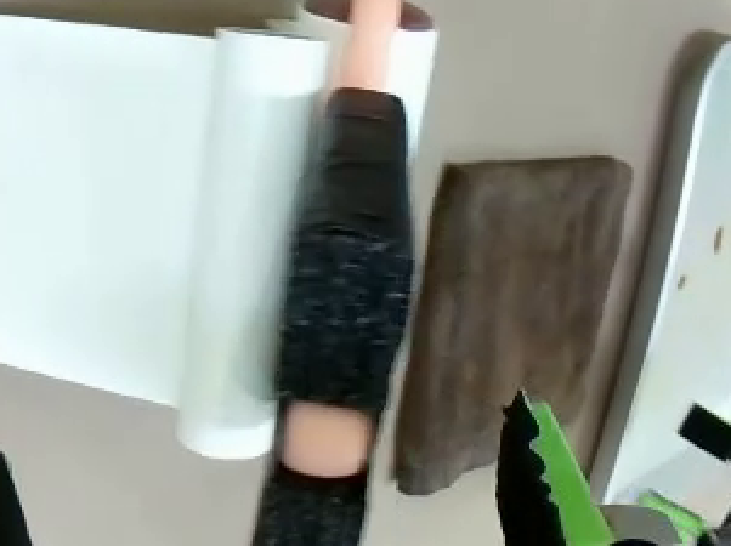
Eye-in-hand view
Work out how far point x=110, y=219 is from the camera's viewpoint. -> 22.2 cm
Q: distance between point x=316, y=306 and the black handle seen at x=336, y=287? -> 0.5 cm
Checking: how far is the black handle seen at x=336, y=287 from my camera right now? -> 13.7 cm
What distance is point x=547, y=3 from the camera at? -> 40.6 cm
